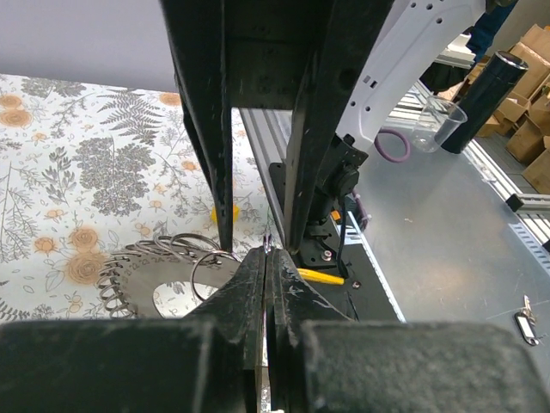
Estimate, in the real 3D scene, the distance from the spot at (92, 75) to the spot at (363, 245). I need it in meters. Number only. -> 0.539
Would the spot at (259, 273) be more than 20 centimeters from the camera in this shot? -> no
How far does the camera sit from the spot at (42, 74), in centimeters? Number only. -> 61.6
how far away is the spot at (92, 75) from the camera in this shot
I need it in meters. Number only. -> 0.641
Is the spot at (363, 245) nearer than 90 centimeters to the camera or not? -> yes
